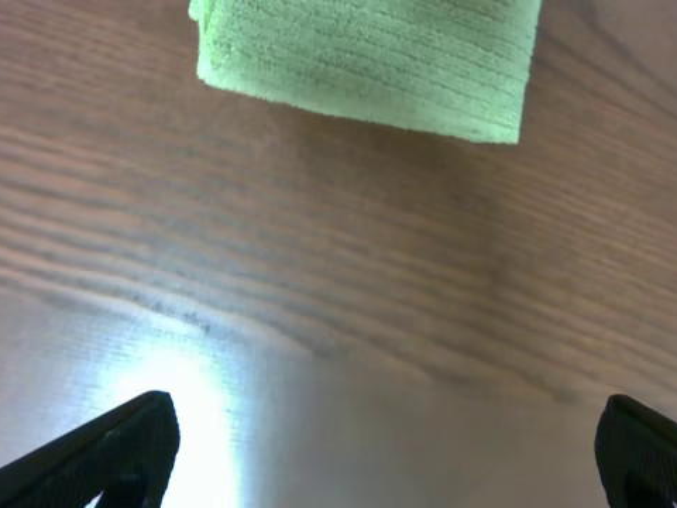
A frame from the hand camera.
Operator: how far is the green cloth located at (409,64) off the gripper centerline, left or right, in centimeters?
Robot: 1.3 centimetres to the right
Operator: How much more forward travel do the fingers need to be level with the green cloth, in centimeters?
Robot: 16.4 centimetres
